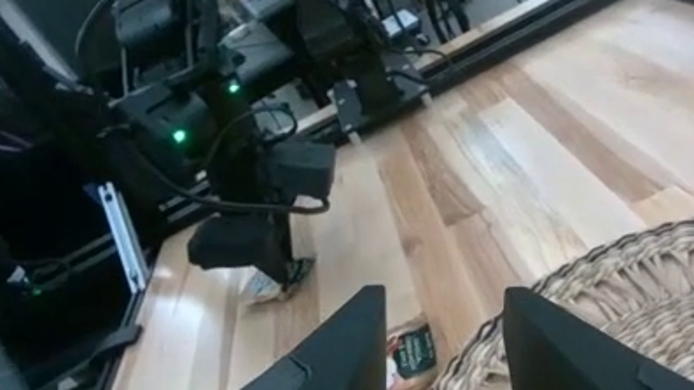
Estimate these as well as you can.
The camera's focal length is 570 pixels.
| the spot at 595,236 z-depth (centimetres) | 40.1 |
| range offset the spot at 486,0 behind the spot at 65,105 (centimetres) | 272.3 |
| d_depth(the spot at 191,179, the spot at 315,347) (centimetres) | 33.8 |
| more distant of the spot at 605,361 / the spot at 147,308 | spot at 147,308 |
